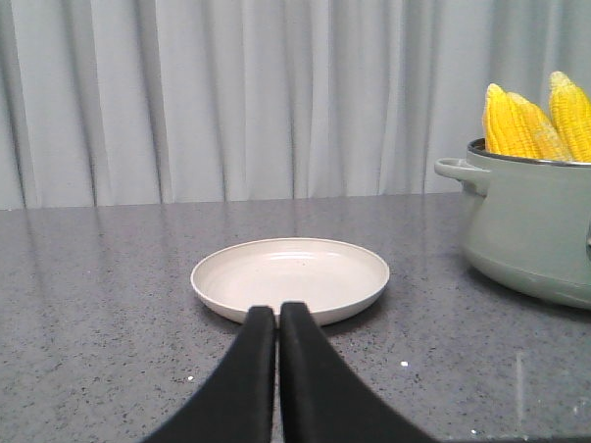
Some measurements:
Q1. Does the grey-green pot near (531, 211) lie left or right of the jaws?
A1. Right.

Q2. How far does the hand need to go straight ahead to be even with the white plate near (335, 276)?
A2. 348 millimetres.

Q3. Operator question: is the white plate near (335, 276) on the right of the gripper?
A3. Yes.

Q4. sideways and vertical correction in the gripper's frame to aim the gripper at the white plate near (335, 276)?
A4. Right by 69 millimetres and down by 177 millimetres.

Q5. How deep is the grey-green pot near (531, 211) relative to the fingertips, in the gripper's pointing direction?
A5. 282 millimetres.

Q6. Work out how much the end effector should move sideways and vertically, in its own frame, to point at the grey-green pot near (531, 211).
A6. Right by 220 millimetres and down by 78 millimetres.

